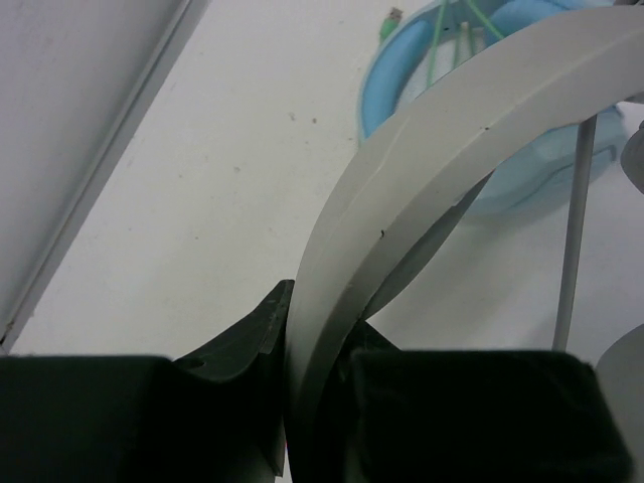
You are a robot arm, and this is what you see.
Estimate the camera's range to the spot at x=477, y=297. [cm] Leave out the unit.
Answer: 37.1
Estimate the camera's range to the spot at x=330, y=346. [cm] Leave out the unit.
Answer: 8.2
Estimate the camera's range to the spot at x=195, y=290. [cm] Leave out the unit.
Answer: 48.1
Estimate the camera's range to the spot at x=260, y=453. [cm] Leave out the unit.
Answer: 7.2
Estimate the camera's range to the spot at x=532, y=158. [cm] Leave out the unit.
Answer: 27.4
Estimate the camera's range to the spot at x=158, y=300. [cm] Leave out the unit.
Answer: 50.1
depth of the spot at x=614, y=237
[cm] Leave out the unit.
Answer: 33.3
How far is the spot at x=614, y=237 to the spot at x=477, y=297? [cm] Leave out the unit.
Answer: 12.4
